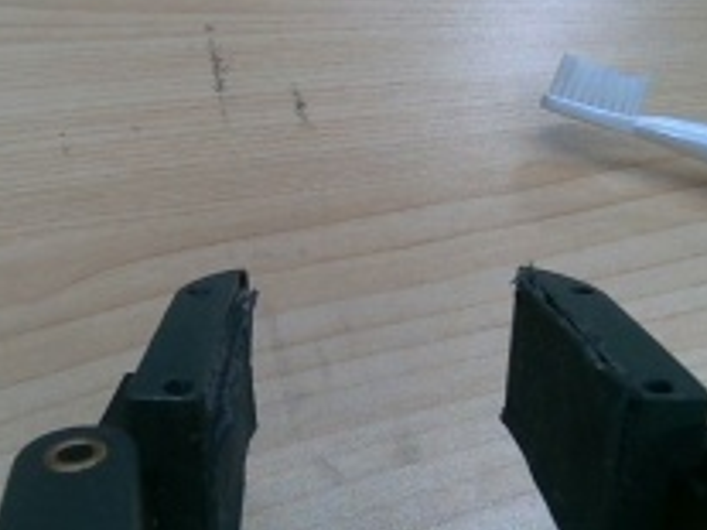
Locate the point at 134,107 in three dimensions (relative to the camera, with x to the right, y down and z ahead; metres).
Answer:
(-0.059, -0.042, 0.196)

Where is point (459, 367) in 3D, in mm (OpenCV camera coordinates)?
(22, 22, 161)

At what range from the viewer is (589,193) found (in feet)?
0.644

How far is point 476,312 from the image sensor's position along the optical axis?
0.558 ft

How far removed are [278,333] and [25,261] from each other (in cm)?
6.0

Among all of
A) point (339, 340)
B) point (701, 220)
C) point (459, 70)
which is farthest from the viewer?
point (459, 70)

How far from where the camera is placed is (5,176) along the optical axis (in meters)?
0.177

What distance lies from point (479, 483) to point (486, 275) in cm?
5.1

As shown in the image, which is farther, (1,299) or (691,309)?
(691,309)

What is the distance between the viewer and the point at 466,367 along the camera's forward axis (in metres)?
0.161

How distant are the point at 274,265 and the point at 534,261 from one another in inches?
2.45

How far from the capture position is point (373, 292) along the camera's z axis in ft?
0.557

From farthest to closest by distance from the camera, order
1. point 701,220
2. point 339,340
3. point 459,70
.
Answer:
1. point 459,70
2. point 701,220
3. point 339,340

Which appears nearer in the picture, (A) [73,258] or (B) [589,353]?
(B) [589,353]

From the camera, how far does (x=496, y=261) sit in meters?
0.180

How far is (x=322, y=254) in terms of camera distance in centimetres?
17.4

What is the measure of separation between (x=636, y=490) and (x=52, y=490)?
57 mm

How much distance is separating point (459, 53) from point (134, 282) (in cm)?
12.0

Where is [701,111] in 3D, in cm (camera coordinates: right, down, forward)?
(10.0, -4.4, 22.1)

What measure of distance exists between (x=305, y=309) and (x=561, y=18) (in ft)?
0.450

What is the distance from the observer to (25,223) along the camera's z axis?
0.169 meters

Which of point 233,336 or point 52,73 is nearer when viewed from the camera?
point 233,336

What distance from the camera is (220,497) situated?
0.076m
